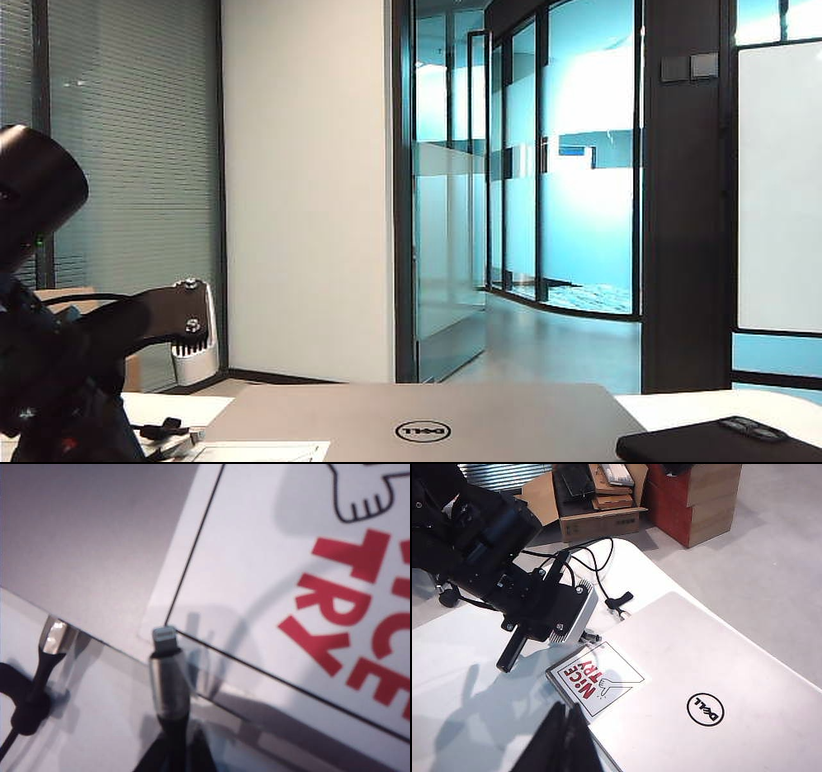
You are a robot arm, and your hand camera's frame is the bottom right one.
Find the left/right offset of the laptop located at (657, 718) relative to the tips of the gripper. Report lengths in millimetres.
For the fingers to line up with the laptop located at (657, 718), the hand should shift 63 millimeters right.

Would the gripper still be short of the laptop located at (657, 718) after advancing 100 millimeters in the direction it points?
yes

